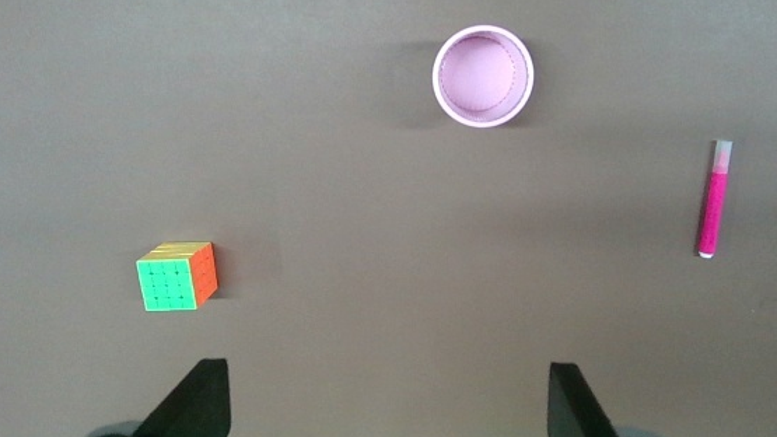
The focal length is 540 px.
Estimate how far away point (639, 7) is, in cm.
55.5
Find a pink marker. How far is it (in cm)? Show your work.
Position in the image: (721, 150)
Edge pixels: (706, 258), (724, 140)
Size in the image = √((724 − 706)² + (258 − 140)²) = 119 px
Real size ≈ 13.2 cm
Depth = focal length × real size ÷ size in the image = 540 × 13.2 ÷ 119 = 59.9 cm
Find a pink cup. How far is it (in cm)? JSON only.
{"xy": [482, 66], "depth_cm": 56.9}
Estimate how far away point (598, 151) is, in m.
0.592
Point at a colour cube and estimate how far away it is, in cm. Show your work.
Position in the image: (177, 275)
Edge pixels: (175, 243), (180, 309)
Size in the image = √((180 − 175)² + (309 − 243)²) = 66 px
Real size ≈ 7.5 cm
Depth = focal length × real size ÷ size in the image = 540 × 7.5 ÷ 66 = 61.4 cm
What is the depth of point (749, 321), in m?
0.630
